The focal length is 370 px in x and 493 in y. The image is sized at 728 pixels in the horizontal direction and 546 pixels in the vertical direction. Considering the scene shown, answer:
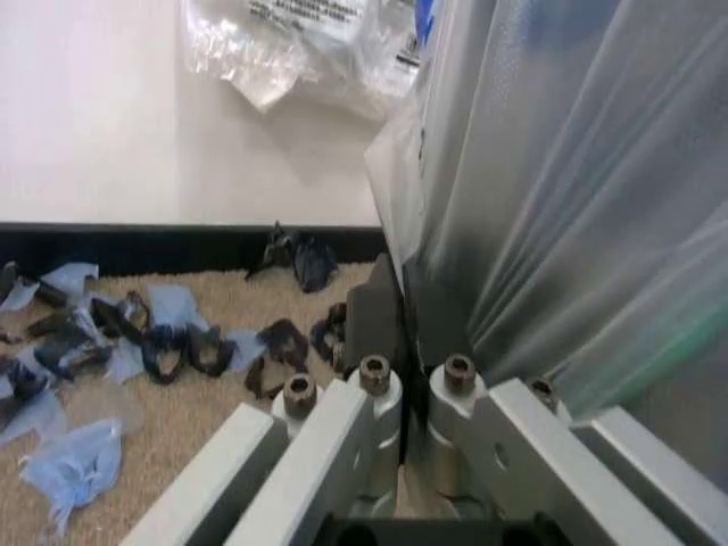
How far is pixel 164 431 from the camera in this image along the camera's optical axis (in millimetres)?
320

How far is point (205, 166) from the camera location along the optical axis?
1.388 feet

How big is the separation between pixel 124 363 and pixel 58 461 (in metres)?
0.084

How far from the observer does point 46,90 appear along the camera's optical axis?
1.066 ft

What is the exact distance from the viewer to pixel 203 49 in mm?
324

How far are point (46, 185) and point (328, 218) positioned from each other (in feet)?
1.048

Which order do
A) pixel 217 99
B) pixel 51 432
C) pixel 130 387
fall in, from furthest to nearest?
pixel 217 99, pixel 130 387, pixel 51 432

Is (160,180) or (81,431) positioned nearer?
(81,431)

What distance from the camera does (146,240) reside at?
421 millimetres

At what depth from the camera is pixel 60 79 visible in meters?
0.327

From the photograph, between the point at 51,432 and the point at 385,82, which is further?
the point at 385,82

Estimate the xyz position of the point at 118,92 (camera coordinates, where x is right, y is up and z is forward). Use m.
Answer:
(-0.232, 0.131, 0.352)

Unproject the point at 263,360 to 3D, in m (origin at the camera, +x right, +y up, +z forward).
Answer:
(-0.106, -0.070, 0.404)

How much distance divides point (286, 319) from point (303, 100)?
0.202 meters

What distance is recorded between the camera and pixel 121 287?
40.8 cm

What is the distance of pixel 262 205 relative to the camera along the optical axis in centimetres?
48.1

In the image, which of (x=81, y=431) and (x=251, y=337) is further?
(x=251, y=337)

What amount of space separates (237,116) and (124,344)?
0.214 meters

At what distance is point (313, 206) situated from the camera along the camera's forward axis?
523 millimetres

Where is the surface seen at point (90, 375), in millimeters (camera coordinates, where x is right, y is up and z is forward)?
(-242, -68, 328)

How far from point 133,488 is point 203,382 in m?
0.094

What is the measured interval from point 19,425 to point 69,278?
0.431ft

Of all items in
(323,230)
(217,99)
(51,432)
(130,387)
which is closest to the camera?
(51,432)
